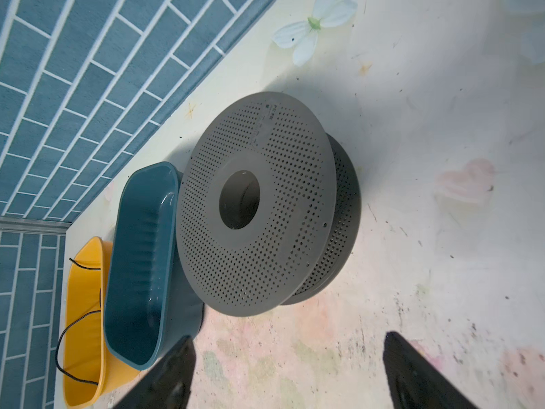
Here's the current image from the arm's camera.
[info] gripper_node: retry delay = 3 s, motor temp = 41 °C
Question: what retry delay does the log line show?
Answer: the retry delay is 3 s.

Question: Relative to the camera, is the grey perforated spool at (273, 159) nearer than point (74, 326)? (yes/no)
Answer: Yes.

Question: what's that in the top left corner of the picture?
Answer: blue tiles with pale grout

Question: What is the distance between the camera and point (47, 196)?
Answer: 67.8 cm.

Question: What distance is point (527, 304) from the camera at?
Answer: 13.9 cm.

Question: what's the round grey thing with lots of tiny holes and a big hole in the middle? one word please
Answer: spool

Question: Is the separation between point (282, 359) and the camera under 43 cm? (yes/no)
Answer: Yes.

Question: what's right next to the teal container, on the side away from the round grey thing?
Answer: a yellow container

